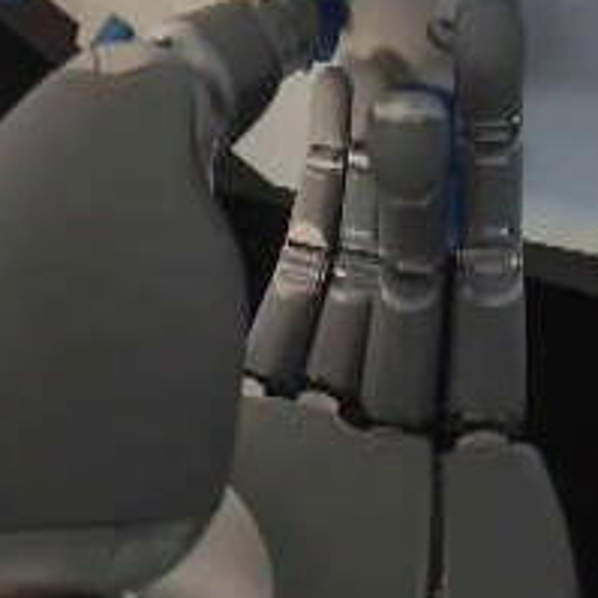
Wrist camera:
Along the camera's viewing axis, the spot at x=566, y=193 is 5.6 in out.
For the spot at x=121, y=10 versus the spot at x=335, y=22, the deeper object is the spot at x=121, y=10.
Comparing how far the spot at x=536, y=259 and the spot at x=536, y=184 are from the camera, the farther is the spot at x=536, y=259.
Between the spot at x=362, y=13 and the spot at x=542, y=256, the one closer to the camera is the spot at x=362, y=13.
distance from the spot at x=536, y=259 to the spot at x=536, y=184 is roughly 4.5 in
Taking depth into account, the spot at x=566, y=193 and the spot at x=335, y=22 are 4.2 in apart.
The spot at x=121, y=10 lies at a distance from the spot at x=542, y=256 of about 11.1 in.
